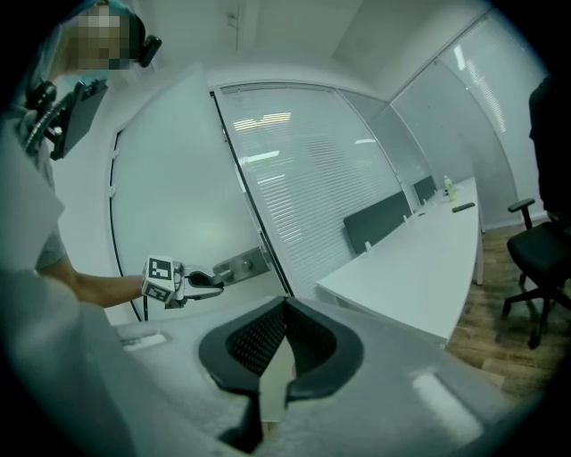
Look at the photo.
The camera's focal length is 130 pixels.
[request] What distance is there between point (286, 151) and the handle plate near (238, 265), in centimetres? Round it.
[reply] 70
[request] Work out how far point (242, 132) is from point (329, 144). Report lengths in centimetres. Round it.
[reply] 59
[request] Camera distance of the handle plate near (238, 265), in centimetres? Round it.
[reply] 35
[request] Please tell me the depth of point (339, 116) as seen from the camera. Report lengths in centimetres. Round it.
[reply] 93
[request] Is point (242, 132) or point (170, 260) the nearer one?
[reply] point (170, 260)
